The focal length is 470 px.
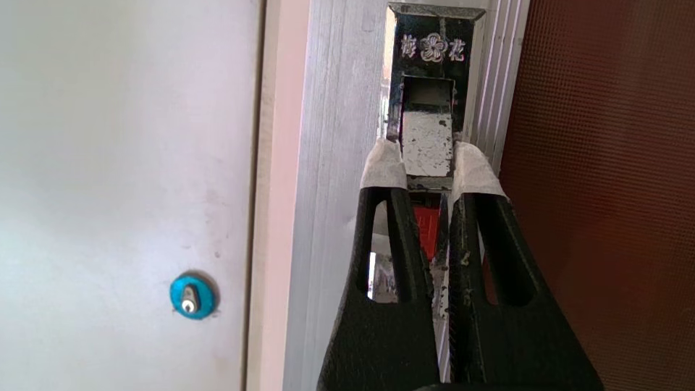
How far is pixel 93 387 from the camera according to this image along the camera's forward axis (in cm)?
51.8

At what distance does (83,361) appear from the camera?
0.507 m

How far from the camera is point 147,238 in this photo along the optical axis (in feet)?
1.429

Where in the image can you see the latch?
[431,60]

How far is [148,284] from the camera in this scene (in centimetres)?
46.0

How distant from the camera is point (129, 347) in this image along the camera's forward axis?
492 mm
